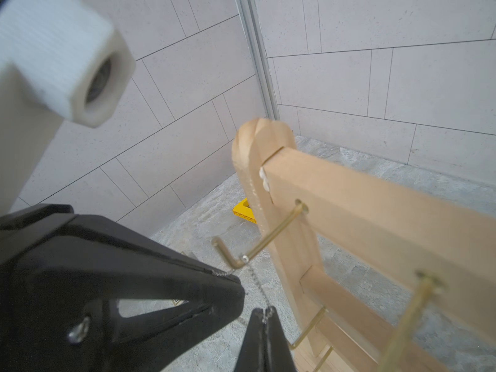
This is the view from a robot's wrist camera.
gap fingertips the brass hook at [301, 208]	52 mm.
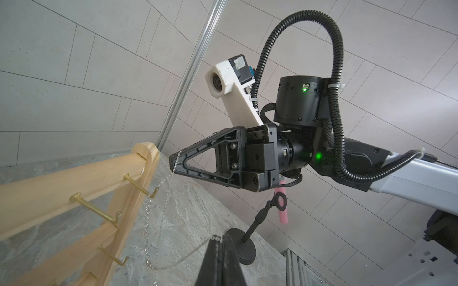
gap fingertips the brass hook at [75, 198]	93 mm.
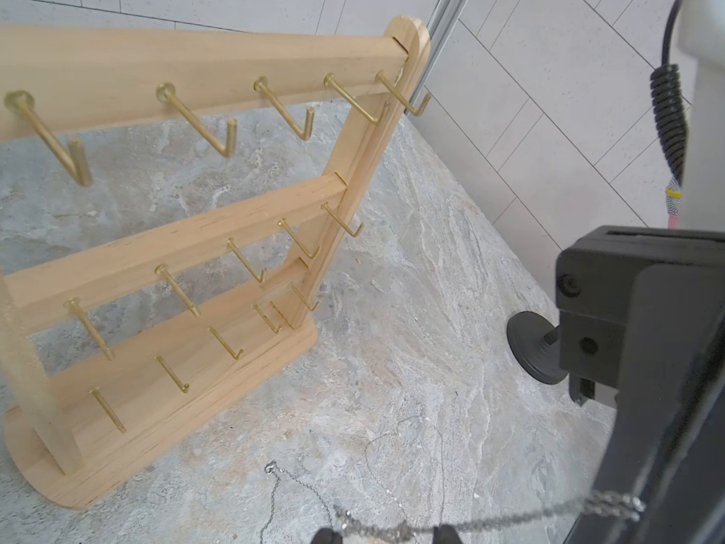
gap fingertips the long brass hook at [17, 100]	140 mm.
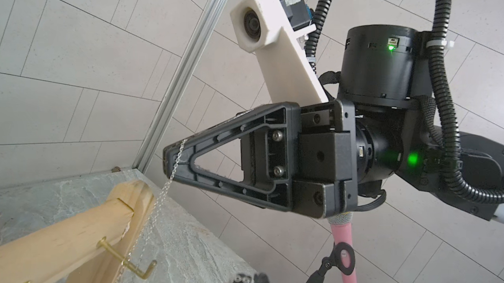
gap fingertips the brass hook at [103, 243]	88 mm.
